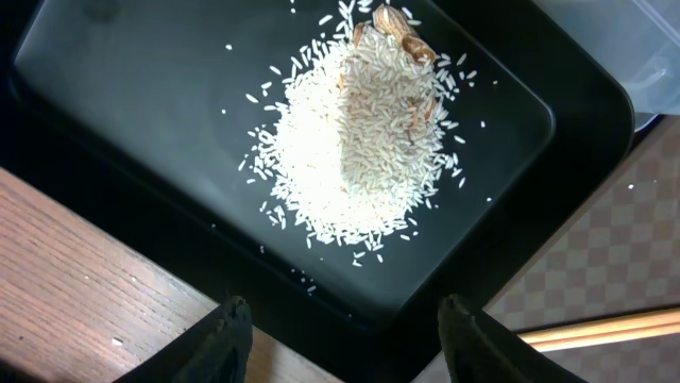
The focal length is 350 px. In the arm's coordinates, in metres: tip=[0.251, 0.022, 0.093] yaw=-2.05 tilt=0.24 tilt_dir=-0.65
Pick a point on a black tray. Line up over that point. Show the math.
Black tray: at (142, 81)
Spot straight below the gripper: (334, 212)
Offset right in the image: about -0.099 m
Offset up in the image: about 0.070 m
Image right, in the arm's axes = (cos(yaw), sin(yaw)) = (cos(-2.05), sin(-2.05)) = (-0.461, -0.887)
Image up, in the arm's axes = (-sin(yaw), cos(yaw)) = (0.887, -0.461)
Move = offset right * image right + offset up * image up = -0.099 * (-0.461, -0.887) + 0.070 * (0.887, -0.461) = (0.108, 0.056) m
Target = tip + move = (0.251, 0.022) + (0.108, 0.056) = (0.359, 0.078) m
Distance to move = sqrt(0.108^2 + 0.056^2) = 0.122 m
Already lined up (within 0.02 m)? 0.122 >= 0.02, so no
